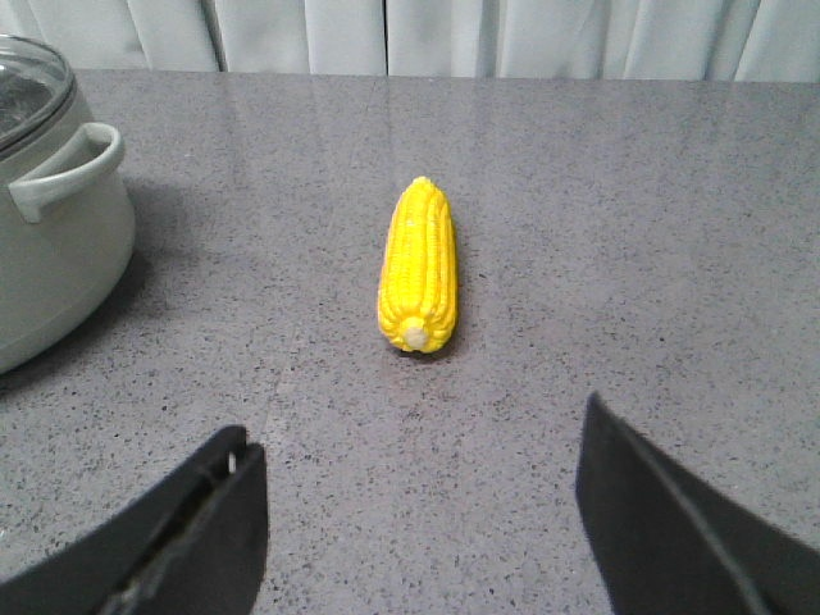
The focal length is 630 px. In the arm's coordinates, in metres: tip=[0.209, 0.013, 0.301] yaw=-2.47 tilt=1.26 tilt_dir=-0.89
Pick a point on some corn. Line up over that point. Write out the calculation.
Corn: at (419, 278)
Where the gripper would land: below the picture
Error right in the picture: about -0.003 m
Error up in the picture: about 0.234 m
Picture right, in the arm's axes = (cos(yaw), sin(yaw)) = (cos(-2.47), sin(-2.47)) = (-0.783, -0.622)
Picture up, in the arm's axes = (-sin(yaw), cos(yaw)) = (0.622, -0.783)
Move = error right * picture right + error up * picture up = -0.003 * (-0.783, -0.622) + 0.234 * (0.622, -0.783) = (0.148, -0.181) m
New position = tip + move = (0.209, 0.013) + (0.148, -0.181) = (0.357, -0.168) m
Length of the move = sqrt(0.148^2 + (-0.181)^2) = 0.234 m
Lined up before the move (within 0.02 m)? 0.234 >= 0.02, so no
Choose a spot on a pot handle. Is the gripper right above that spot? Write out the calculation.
Pot handle: at (44, 188)
Where the gripper would land: below the picture
Error right in the picture: about -0.195 m
Error up in the picture: about 0.221 m
Picture right, in the arm's axes = (cos(yaw), sin(yaw)) = (cos(-2.47), sin(-2.47)) = (-0.783, -0.622)
Picture up, in the arm's axes = (-sin(yaw), cos(yaw)) = (0.622, -0.783)
Move = error right * picture right + error up * picture up = -0.195 * (-0.783, -0.622) + 0.221 * (0.622, -0.783) = (0.290, -0.052) m
New position = tip + move = (0.209, 0.013) + (0.290, -0.052) = (0.499, -0.039) m
Length of the move = sqrt(0.290^2 + (-0.052)^2) = 0.295 m
Lined up (within 0.02 m)? 0.295 >= 0.02, so no
